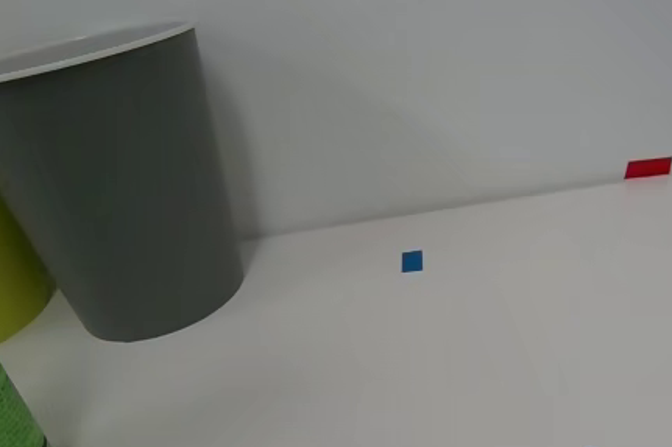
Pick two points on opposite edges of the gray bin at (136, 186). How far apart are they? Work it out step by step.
Real size: about 28.7 cm
Opposite edges: (75, 40), (139, 340)
Size in pixels = sqrt((139 - 75)^2 + (340 - 40)^2) = 307 px
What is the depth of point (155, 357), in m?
0.503
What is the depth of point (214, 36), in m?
0.563
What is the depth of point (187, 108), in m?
0.475
